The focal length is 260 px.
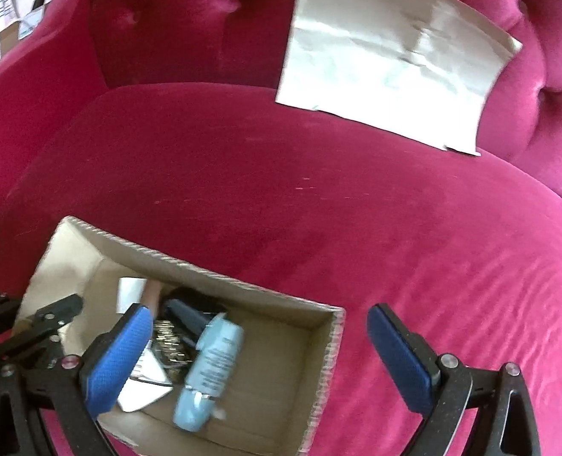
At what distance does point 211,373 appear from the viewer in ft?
0.503

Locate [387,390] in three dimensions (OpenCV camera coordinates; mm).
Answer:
(91, 133, 172)

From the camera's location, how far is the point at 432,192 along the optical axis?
0.272 meters

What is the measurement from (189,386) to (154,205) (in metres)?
0.177

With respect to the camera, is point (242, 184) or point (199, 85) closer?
point (242, 184)

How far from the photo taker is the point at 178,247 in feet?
0.731

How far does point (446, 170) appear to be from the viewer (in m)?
0.292

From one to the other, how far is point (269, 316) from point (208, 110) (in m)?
0.282

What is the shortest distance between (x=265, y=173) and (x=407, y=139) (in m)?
0.208

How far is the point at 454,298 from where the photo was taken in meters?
0.211

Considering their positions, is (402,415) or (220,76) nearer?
(402,415)

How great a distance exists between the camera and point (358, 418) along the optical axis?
16.1 centimetres

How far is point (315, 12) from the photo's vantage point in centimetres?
25.8

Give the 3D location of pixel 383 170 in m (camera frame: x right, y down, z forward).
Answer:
(0.119, -0.067, 0.283)

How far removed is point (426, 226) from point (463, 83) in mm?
247

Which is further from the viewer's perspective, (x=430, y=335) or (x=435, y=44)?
(x=435, y=44)

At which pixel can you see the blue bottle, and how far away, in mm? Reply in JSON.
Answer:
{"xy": [208, 369], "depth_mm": 154}

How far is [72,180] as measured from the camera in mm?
257
